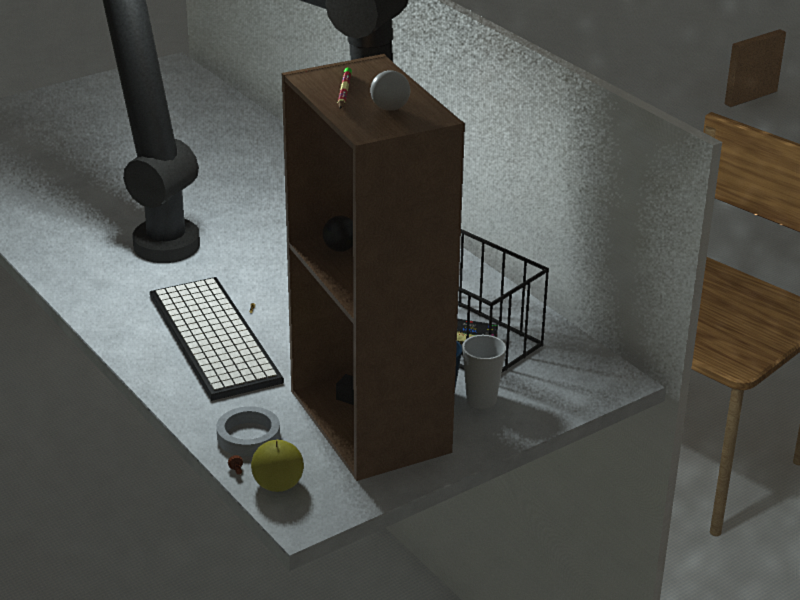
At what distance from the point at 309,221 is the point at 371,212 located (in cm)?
29.6

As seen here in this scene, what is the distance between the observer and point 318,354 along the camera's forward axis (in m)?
2.64

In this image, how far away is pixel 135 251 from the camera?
303.9 centimetres

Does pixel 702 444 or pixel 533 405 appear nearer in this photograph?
pixel 533 405

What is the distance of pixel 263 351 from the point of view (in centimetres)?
274.4

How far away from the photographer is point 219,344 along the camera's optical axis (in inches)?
108.49

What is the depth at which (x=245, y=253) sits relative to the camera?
305.3cm

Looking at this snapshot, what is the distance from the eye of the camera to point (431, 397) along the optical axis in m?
2.45

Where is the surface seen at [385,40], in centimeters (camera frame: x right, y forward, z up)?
(-2.4, 258.3, 42.6)

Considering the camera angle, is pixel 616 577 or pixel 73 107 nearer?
pixel 616 577

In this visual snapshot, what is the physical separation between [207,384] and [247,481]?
0.26m

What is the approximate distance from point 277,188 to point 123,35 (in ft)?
1.88

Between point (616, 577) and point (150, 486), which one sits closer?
point (616, 577)

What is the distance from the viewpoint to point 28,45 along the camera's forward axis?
621.5 cm

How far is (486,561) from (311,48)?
1177 mm

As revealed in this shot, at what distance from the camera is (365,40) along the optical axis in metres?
2.57

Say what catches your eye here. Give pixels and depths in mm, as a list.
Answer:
- block (345, 389): 2614 mm
- keyboard (215, 338): 2771 mm

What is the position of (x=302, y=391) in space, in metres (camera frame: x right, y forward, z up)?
(-0.164, 2.654, -0.154)
